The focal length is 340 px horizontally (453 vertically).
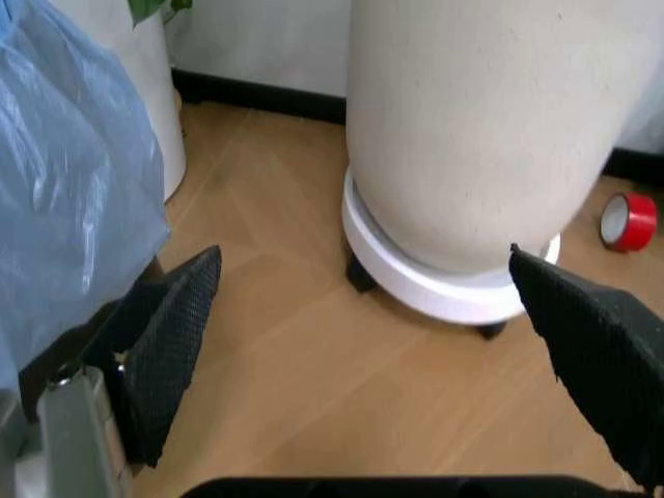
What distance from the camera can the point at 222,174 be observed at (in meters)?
0.800

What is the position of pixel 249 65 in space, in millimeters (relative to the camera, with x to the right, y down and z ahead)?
(-225, -393, 941)

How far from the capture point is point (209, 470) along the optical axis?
0.448m

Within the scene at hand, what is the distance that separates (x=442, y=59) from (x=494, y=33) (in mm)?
49

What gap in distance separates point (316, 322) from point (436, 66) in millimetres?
359

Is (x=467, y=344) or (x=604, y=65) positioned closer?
(x=604, y=65)

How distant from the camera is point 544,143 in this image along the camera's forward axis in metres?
0.343

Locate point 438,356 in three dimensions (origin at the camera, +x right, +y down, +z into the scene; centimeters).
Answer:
(17.9, 12.8, 55.6)

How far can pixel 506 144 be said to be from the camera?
34.8 centimetres

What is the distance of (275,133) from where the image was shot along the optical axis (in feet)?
3.003

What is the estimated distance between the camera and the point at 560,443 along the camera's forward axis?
0.483 meters

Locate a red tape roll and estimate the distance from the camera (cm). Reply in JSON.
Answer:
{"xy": [628, 220], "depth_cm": 66.2}

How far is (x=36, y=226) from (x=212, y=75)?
91.9 cm

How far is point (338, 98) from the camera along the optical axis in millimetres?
930

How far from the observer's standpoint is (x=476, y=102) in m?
0.338

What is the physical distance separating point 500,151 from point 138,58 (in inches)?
23.69

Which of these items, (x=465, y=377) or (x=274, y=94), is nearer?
(x=465, y=377)

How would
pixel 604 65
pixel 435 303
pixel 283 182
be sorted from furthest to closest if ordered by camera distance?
pixel 283 182, pixel 435 303, pixel 604 65
